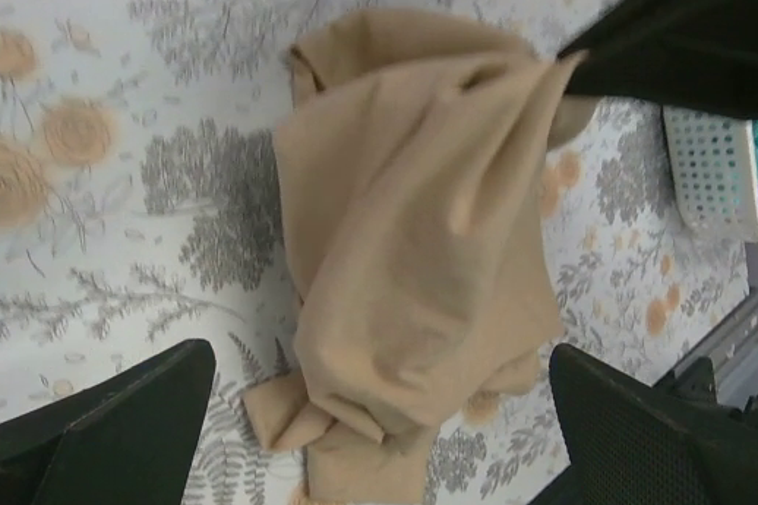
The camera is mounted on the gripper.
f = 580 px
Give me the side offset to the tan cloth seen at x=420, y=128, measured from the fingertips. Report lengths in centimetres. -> right by 1.5cm
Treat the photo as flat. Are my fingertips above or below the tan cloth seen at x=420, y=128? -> below
